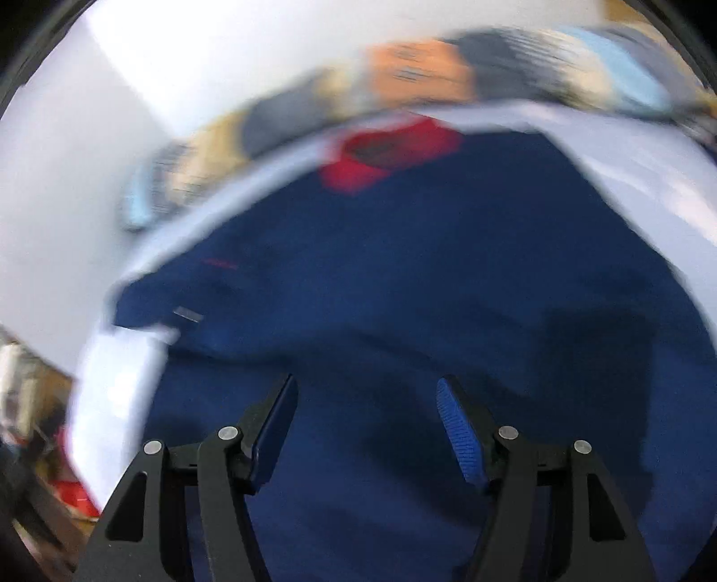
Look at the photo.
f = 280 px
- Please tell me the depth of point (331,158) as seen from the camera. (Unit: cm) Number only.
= 32.2
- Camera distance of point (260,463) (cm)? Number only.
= 6.6
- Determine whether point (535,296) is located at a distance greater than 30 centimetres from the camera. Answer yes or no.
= No
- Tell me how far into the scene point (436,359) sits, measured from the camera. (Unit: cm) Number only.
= 14.9
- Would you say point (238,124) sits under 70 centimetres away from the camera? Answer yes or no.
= Yes
